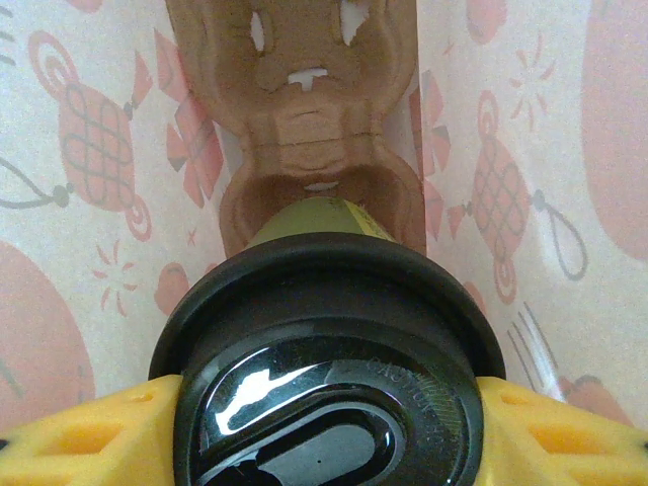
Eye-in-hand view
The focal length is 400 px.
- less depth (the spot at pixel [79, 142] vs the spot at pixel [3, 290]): The spot at pixel [3, 290].
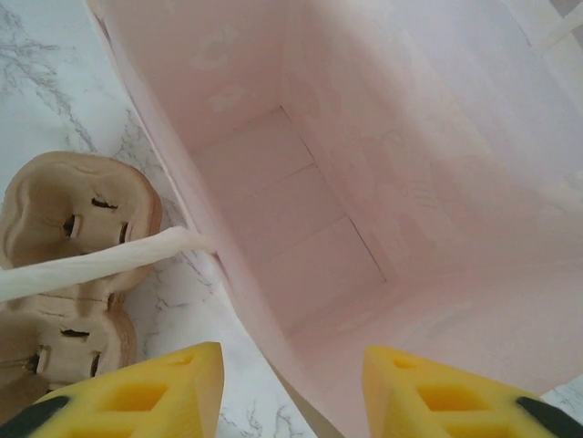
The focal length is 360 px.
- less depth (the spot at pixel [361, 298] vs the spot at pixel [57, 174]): The spot at pixel [57, 174].
